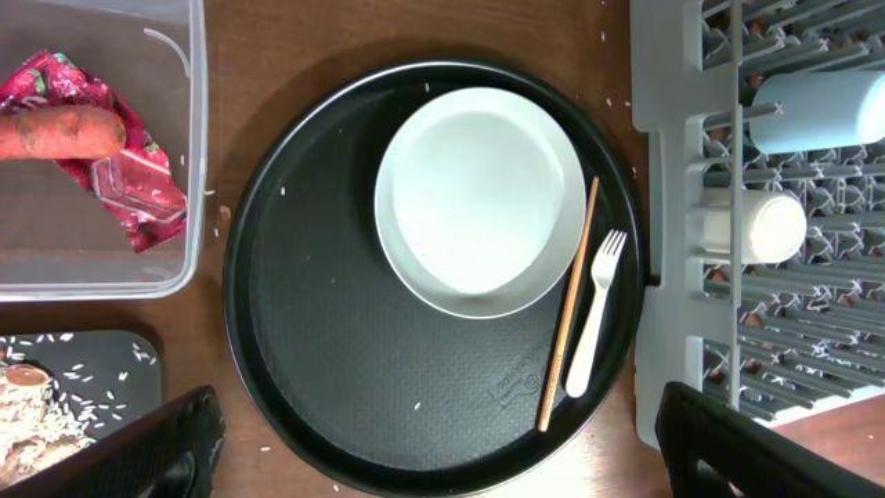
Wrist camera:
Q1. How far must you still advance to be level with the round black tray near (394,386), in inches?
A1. 8.3 inches ahead.

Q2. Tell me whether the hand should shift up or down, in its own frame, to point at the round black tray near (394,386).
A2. It's down.

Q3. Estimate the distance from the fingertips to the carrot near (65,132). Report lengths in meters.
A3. The gap is 0.298 meters.

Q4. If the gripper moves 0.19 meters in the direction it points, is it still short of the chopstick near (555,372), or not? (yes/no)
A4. yes

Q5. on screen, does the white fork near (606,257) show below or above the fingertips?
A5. In the picture, the white fork near (606,257) is above the fingertips.

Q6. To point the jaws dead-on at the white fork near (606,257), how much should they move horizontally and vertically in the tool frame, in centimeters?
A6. Move the gripper 15.3 centimeters right and 12.0 centimeters down.

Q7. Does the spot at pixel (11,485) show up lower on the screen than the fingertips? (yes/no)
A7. Yes.

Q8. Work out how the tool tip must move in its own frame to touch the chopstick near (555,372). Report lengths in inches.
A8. Using the gripper's own axes, the move from the fingertips to the chopstick near (555,372) is 4.1 inches right, 8.3 inches down and 9.9 inches forward.

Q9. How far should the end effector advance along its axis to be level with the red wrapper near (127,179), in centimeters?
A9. 21.1 centimeters.

